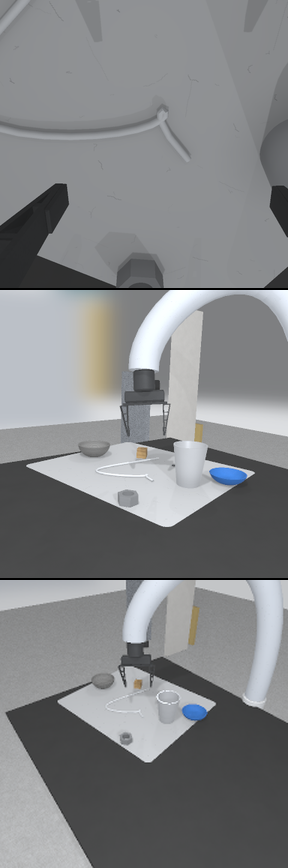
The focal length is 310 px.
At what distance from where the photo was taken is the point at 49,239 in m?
0.28

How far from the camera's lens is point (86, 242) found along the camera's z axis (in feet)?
0.94

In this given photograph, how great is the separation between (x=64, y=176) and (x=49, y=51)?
0.10 m

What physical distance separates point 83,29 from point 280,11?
5.00 inches

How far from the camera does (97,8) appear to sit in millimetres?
197

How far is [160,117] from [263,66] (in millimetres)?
80

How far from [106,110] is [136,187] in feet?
0.23

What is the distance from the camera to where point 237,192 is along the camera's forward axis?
0.863 ft

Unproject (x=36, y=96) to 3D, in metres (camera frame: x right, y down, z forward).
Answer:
(-0.075, -0.033, 0.223)

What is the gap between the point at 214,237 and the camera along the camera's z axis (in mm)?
286

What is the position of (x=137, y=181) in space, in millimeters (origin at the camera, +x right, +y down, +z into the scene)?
(-5, 31, 256)

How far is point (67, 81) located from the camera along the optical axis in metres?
0.22

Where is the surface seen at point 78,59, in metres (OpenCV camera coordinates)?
(-0.044, -0.056, 0.211)

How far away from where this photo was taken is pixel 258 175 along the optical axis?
256 millimetres

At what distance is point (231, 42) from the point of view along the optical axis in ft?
0.68

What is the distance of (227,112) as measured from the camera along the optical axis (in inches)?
9.04

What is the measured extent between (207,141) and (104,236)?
12.7 centimetres
